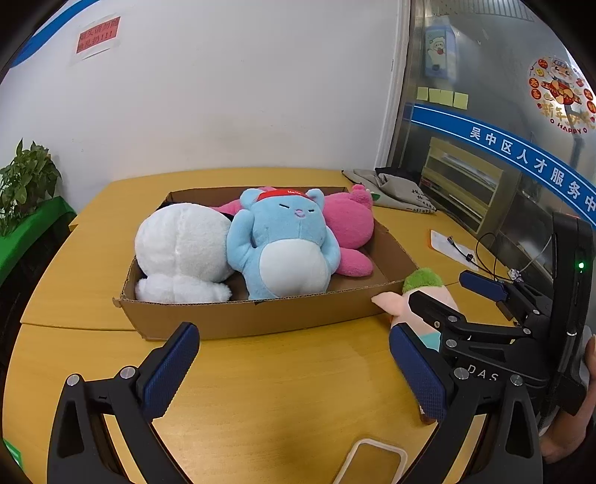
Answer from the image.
Please report the distance between the lens and point (221, 417). [inches] Answer in JSON.
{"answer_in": 7.9}
When you look at this photo, can you tell me which of the two, point (324, 103) or point (158, 87), is positioned farther away from the camera that took it? Answer in JSON.
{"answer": "point (324, 103)"}
Any idea how far point (324, 103) is from point (158, 87), in inches? Answer in JSON.
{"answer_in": 27.6}
Range to point (388, 262), in inches? Answer in JSON.
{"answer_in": 16.2}
Is it the case that point (445, 168) lies farther from the camera than point (339, 140)? Answer in JSON.
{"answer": false}
How much is the distance from point (388, 262) to point (339, 140), in inches? Answer in JSON.
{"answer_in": 30.2}
Point (266, 88) closer than 56in to the lens? Answer in JSON.
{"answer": true}
